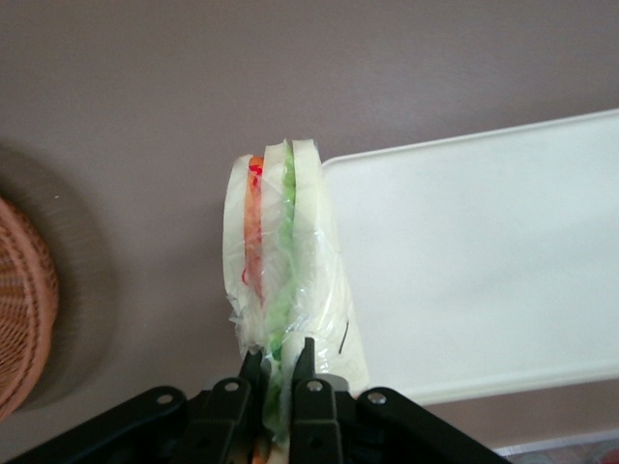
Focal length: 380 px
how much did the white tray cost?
can't tell from a photo
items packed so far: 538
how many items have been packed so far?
538 items have been packed so far.
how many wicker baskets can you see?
just one
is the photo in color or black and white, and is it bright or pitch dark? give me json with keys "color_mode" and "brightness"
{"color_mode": "color", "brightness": "bright"}
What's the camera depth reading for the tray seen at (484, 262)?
372mm
